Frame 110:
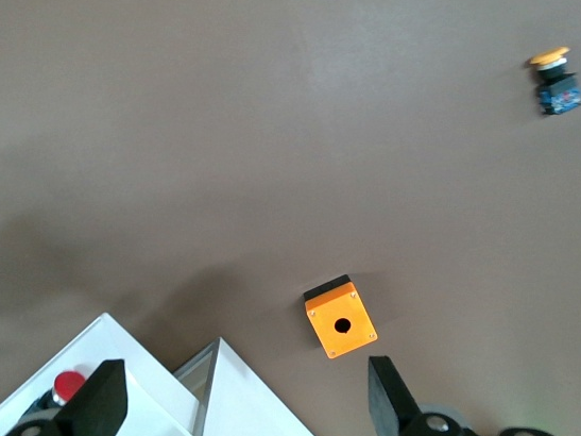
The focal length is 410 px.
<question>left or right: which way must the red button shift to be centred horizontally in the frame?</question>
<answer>Right</answer>
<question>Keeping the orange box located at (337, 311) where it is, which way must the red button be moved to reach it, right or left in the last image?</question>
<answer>Right</answer>
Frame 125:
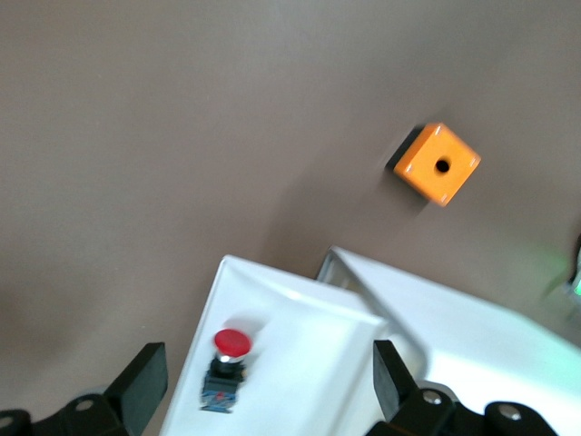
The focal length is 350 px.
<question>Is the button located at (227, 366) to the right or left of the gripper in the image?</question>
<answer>Left</answer>
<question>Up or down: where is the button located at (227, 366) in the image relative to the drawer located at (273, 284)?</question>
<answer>Down</answer>
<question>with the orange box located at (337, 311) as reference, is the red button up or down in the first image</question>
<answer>Down</answer>
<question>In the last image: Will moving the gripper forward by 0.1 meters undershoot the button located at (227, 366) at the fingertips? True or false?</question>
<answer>True</answer>
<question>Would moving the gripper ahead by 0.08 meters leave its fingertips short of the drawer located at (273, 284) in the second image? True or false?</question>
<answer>True</answer>
